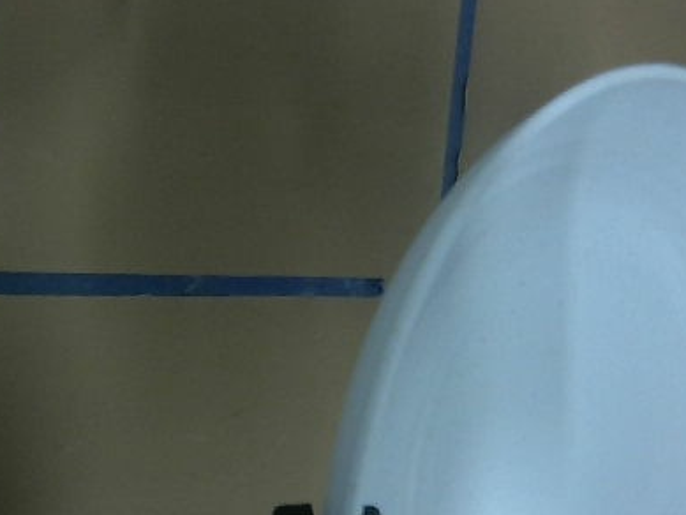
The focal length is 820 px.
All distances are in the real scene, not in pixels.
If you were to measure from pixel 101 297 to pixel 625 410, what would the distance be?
226 mm

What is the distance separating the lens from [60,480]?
1.175 feet

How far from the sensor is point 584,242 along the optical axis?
211 millimetres

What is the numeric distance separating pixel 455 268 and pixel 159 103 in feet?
0.722

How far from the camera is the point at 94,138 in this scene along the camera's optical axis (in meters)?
0.352

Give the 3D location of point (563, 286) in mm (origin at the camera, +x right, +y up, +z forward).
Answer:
(54, -7, 209)

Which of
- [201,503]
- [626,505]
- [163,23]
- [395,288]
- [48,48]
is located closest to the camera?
[395,288]

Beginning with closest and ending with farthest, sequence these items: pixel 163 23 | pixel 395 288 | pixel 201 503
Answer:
pixel 395 288 < pixel 163 23 < pixel 201 503

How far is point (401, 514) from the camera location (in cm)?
18.8

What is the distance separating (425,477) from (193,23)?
9.91 inches

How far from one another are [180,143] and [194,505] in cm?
17.3

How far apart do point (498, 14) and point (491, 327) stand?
0.292 metres

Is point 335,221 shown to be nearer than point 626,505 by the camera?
No

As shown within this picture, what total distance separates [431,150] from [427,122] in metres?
0.015

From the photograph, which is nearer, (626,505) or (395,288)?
(395,288)

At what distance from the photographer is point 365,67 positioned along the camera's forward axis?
0.412 m

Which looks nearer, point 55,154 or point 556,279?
point 556,279

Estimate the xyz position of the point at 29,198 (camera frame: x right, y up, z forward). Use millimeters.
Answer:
(-135, 26, 341)

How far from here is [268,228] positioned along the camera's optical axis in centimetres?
39.5

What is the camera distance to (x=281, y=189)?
39.6cm

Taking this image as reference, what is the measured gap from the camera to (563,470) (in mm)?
220

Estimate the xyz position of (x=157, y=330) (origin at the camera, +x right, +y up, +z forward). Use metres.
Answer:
(-0.086, -0.034, 0.373)

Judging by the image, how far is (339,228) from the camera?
0.413 m
